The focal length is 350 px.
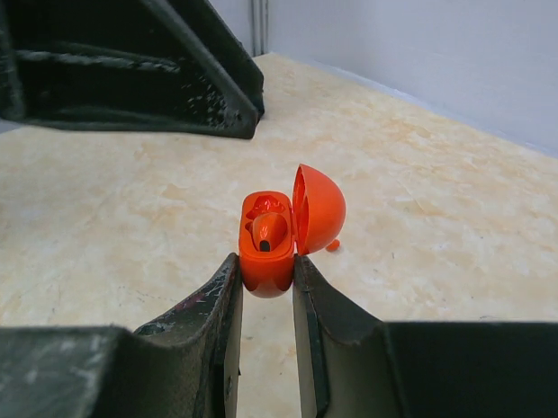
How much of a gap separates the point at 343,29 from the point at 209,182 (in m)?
0.469

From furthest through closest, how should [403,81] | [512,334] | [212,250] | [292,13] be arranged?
[292,13] → [403,81] → [212,250] → [512,334]

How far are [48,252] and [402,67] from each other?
63.6 cm

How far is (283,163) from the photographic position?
50.4 cm

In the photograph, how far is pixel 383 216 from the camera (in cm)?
42.0

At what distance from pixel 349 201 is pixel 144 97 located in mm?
344

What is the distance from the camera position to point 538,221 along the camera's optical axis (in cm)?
41.2

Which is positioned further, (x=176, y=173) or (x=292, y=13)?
(x=292, y=13)

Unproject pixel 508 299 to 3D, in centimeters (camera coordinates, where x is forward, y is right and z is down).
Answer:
(33.1, 22.0, 8.7)

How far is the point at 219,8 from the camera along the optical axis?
0.789 m

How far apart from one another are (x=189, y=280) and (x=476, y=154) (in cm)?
44.8

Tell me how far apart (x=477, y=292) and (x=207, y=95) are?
326 mm

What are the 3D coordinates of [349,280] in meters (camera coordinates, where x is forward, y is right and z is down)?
(0.348, 0.070, 0.071)

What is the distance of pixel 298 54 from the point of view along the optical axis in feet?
2.754

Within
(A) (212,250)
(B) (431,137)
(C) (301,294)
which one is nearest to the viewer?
(C) (301,294)

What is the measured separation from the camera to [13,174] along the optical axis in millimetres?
484

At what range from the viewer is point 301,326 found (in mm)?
110

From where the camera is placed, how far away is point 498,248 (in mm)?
380

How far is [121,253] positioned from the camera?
0.376 m

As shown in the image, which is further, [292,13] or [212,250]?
[292,13]

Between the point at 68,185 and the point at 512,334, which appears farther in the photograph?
the point at 68,185

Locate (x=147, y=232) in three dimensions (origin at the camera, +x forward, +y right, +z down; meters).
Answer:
(0.400, -0.149, 0.027)

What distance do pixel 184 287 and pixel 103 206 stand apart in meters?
0.173
